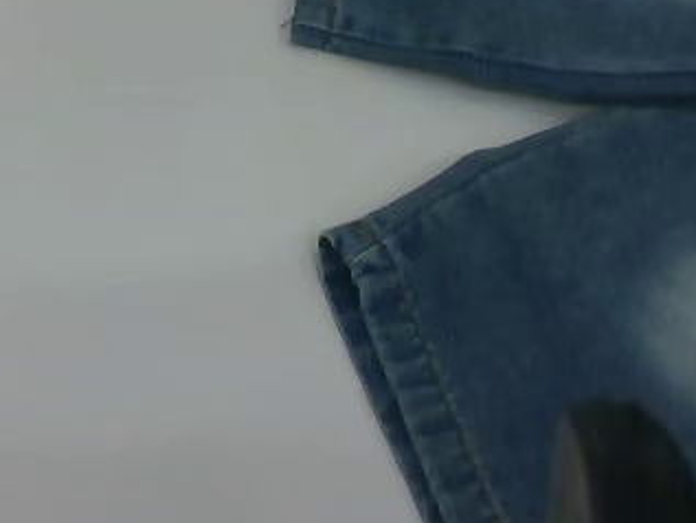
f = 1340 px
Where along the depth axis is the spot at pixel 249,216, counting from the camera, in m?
0.514
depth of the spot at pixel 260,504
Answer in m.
0.451
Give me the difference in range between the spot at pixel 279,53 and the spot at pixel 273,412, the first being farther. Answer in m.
0.087
